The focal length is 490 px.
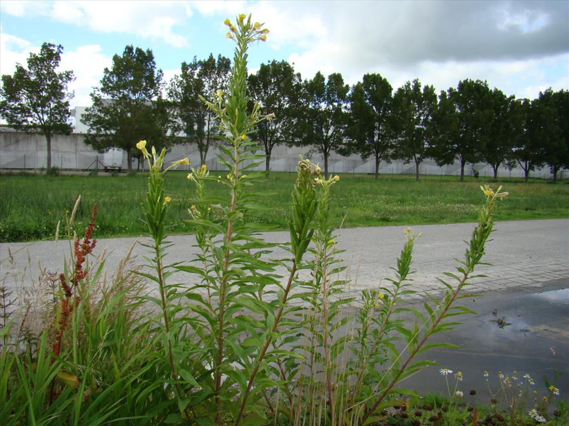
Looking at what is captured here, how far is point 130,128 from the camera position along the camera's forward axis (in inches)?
1540

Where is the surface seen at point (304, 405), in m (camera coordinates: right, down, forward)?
(0.11, 1.05, 2.67)

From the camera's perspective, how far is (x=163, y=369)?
2.46 meters

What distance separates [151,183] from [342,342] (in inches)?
52.6

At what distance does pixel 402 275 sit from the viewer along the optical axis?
2.89 meters

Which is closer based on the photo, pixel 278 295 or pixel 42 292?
pixel 278 295

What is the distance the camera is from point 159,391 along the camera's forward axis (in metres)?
2.38

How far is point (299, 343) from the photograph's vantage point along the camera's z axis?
3.91 metres

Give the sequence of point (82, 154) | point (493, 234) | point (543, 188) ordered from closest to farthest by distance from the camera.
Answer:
point (493, 234), point (543, 188), point (82, 154)

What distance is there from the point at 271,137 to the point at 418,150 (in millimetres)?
15583

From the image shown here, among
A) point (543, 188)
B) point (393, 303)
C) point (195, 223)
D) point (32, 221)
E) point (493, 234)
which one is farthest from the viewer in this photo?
point (543, 188)

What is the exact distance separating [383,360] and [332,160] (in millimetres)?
64995

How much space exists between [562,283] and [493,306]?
2.01 metres

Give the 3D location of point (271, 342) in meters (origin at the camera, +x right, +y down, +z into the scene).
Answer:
(-0.07, 0.66, 2.50)

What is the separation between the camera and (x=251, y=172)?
7.65ft

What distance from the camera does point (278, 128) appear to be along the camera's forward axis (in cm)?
4506

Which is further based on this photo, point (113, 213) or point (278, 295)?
point (113, 213)

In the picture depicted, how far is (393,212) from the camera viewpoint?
16.0 meters

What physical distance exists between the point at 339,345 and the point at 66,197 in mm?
12824

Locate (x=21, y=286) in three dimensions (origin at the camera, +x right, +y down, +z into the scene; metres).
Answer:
(-1.69, 0.47, 3.13)

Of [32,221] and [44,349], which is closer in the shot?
[44,349]

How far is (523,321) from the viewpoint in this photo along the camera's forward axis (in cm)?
530

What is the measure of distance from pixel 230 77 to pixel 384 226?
11.3 meters
